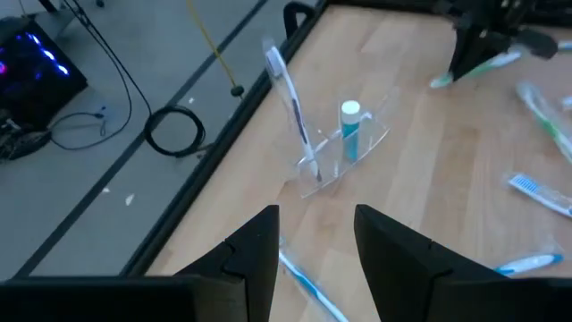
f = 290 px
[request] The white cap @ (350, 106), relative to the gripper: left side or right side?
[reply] Right
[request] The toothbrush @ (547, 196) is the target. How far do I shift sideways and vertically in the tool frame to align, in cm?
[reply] Right: 30.7 cm, down: 10.2 cm
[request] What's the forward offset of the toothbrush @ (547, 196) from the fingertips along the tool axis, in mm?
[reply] Roughly 222 mm
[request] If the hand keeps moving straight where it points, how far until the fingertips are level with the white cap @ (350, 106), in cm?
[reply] Roughly 25.9 cm
